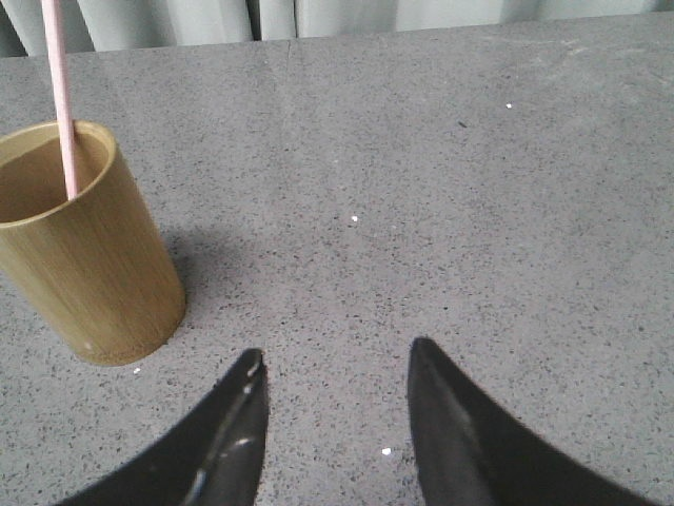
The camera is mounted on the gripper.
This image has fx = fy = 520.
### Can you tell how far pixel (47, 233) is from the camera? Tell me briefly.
That's 23.9 cm.

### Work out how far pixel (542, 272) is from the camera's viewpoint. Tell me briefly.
Approximately 35.5 cm.

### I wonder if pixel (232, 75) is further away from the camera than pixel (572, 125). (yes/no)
Yes

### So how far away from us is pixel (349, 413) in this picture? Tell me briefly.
I'd estimate 29.7 cm.

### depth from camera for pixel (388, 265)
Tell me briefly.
Around 36.9 cm.

